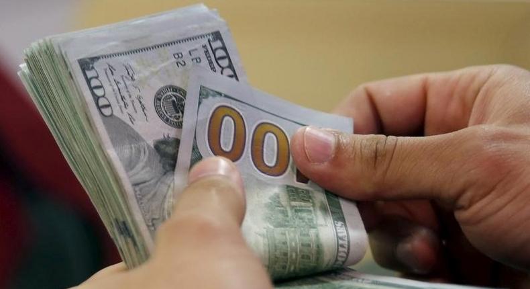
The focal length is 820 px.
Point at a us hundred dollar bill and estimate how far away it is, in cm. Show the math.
Location: (126, 109)
Edge pixels: (124, 259), (146, 17)
Apparent size = sqrt((146 - 124)^2 + (259 - 17)^2) = 243 px
Actual size ≈ 9.2 cm
Distance from the camera = focal length * actual size / apparent size = 820 * 9.2 / 243 = 31.0 cm
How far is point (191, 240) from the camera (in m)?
0.250
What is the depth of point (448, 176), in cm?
33.0
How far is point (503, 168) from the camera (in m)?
0.326
